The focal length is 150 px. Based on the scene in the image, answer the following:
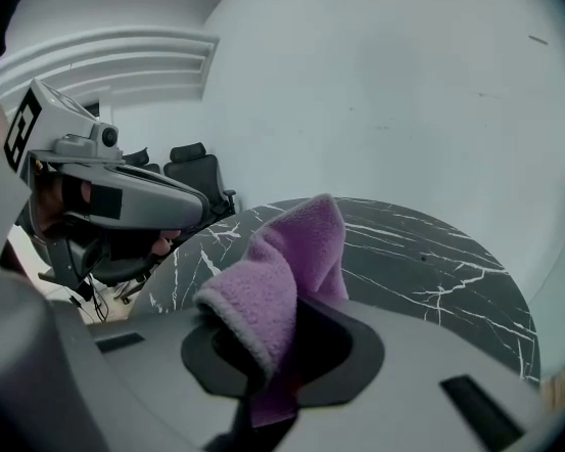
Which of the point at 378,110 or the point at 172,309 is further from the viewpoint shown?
the point at 378,110

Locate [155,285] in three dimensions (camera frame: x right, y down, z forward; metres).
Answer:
(-0.251, 0.122, 0.250)

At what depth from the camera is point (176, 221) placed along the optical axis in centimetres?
8.9

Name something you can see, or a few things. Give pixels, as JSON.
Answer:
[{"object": "purple cloth", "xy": [283, 264]}]

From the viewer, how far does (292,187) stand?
860 millimetres

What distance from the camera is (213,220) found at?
3.781ft

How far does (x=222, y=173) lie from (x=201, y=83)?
102.7 cm

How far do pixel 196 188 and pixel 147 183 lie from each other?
4.897 feet

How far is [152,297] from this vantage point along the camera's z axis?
0.225 metres

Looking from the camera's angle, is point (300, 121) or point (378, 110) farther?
point (300, 121)

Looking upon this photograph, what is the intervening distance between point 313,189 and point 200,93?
1.623 meters

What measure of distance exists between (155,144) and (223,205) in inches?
35.74

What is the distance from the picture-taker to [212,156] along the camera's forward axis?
1383 millimetres

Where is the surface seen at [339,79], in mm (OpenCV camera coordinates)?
(236, -602, 460)

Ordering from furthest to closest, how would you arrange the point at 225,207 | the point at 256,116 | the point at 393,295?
the point at 225,207 → the point at 256,116 → the point at 393,295

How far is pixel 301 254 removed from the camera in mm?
103

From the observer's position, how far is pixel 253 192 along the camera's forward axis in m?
1.145

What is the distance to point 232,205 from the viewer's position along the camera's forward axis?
134.2cm
